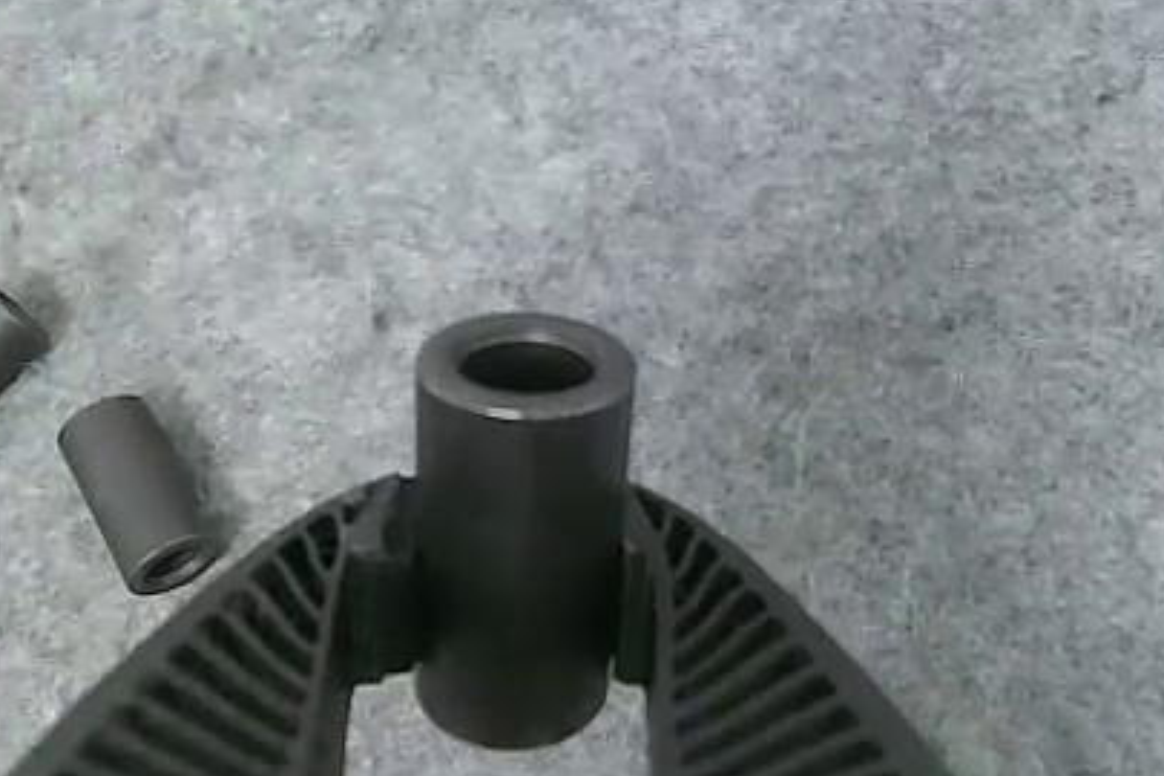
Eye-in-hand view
<question>If a robot asked for the leftmost of the loose sleeve at <142, 492> and the upright black sleeve at <518, 530> picked the loose sleeve at <142, 492>, did it make a mistake?</question>
<answer>no</answer>
<question>Asked to hand over the left-hand one of the two as seen in the picture, which would you give, the loose sleeve at <142, 492> or the upright black sleeve at <518, 530>?</question>
<answer>the loose sleeve</answer>
<question>Suppose a lens blur is added that grows stronger with distance from the camera. Which of the upright black sleeve at <518, 530> or the loose sleeve at <142, 492> would be more blurred?</question>
<answer>the loose sleeve</answer>
<question>In a nearest-first ordering of the loose sleeve at <142, 492> and the upright black sleeve at <518, 530> by distance from the camera, would placing the upright black sleeve at <518, 530> second be correct or wrong?</question>
<answer>wrong</answer>
